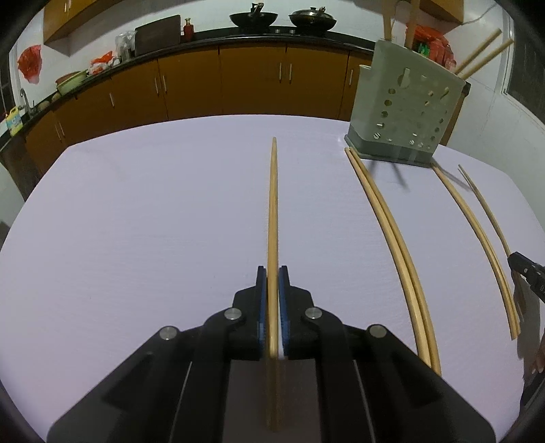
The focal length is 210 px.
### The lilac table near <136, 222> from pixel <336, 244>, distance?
around 17.0 cm

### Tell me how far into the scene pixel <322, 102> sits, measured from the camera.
around 116.2 cm

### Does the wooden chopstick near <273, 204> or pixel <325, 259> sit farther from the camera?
the wooden chopstick near <273, 204>

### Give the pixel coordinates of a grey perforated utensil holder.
<405, 112>

